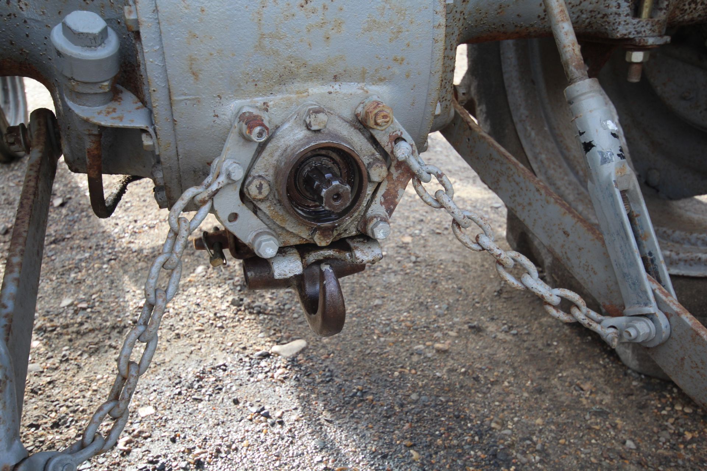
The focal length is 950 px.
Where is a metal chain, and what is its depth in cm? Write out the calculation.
Location: (499, 252)
Endpoints: (393, 152), (614, 347)
Size in the image = √((614 − 393)² + (347 − 152)²) = 295 px
True size ≈ 28.0 cm
Depth = focal length × true size ÷ size in the image = 950 × 28.0 ÷ 295 = 90.2 cm
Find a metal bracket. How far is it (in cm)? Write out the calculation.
Location: (233, 200)
Endpoints: (236, 118), (259, 255)
Size in the image = √((259 − 236)² + (255 − 118)²) = 139 px
True size ≈ 12.6 cm
Depth = focal length × true size ÷ size in the image = 950 × 12.6 ÷ 139 = 86.1 cm
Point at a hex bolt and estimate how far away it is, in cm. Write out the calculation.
Location: (85, 29)
Endpoints: (62, 22), (107, 35)
Size in the image = √((107 − 62)² + (35 − 22)²) = 47 px
True size ≈ 4.0 cm
Depth = focal length × true size ÷ size in the image = 950 × 4.0 ÷ 47 = 80.9 cm
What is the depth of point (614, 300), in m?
1.007
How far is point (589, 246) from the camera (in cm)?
101.9
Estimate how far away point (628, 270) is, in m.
0.964
